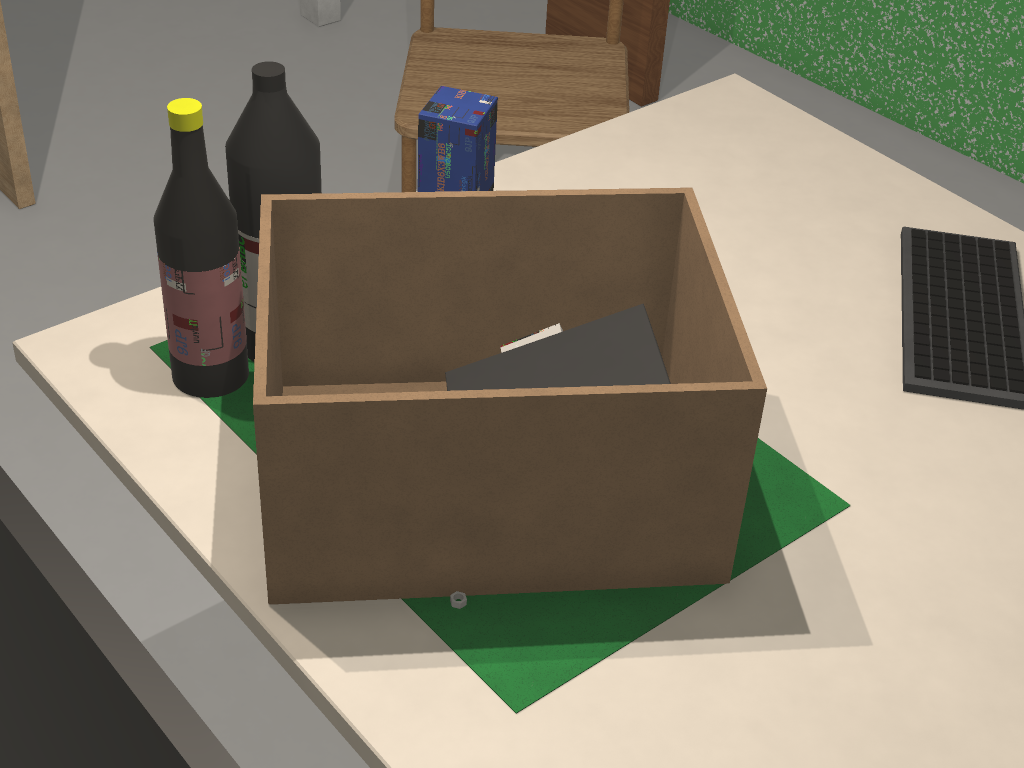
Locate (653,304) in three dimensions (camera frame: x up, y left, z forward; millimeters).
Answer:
(78, -139, 1508)

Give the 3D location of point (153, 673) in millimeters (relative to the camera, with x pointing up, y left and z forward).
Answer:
(-155, 192, 823)

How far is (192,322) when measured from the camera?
145.1 centimetres

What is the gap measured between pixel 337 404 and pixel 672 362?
0.443m

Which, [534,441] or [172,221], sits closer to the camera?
[534,441]

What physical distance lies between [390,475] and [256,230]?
346 mm

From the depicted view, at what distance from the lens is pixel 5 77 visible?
10.454ft

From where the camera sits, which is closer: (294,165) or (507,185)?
(294,165)

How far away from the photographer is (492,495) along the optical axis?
4.093ft

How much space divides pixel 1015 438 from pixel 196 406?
80.9 cm

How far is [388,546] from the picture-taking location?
4.172 ft

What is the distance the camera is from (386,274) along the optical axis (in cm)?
145.2

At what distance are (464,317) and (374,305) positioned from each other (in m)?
0.089

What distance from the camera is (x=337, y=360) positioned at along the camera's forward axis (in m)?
1.510

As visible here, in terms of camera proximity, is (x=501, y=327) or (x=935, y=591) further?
(x=501, y=327)

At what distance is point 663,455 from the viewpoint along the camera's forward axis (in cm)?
124.0

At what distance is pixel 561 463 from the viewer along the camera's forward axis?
123.4 cm
